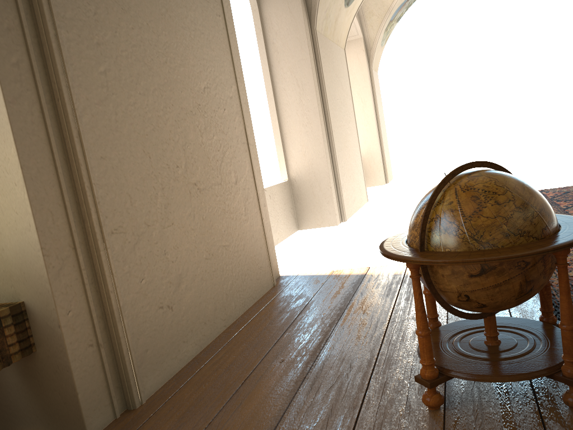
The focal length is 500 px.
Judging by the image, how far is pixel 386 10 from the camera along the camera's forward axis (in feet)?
54.9

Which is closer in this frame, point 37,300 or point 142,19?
point 37,300

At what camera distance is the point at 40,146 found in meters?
3.31

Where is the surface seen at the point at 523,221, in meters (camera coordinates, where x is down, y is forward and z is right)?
(-0.02, 2.76, 1.32)

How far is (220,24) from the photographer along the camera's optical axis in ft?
19.9

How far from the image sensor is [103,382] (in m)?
3.61

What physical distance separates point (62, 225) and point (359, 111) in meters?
15.6

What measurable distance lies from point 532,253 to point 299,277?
4492 millimetres

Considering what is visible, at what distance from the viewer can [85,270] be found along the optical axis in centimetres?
357

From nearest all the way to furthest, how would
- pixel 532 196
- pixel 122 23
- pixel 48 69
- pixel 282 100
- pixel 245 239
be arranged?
pixel 532 196, pixel 48 69, pixel 122 23, pixel 245 239, pixel 282 100

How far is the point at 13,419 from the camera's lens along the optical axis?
3.61 m

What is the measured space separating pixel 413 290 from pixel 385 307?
212 cm

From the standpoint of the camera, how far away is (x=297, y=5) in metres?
10.1

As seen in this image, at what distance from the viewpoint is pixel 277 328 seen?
4.98 m

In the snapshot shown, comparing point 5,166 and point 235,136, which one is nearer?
point 5,166

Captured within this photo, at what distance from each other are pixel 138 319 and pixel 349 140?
9520mm

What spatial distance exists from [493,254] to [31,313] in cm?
295

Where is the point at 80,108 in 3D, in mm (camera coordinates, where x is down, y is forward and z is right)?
(-839, 3588, -1491)

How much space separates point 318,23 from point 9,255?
9.06 m

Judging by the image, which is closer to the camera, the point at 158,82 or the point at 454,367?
the point at 454,367

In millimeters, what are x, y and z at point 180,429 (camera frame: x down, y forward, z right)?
(1382, 3351, -716)

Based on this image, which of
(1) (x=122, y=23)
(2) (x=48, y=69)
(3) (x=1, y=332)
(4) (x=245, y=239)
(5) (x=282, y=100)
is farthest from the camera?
(5) (x=282, y=100)

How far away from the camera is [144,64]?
4.41 metres
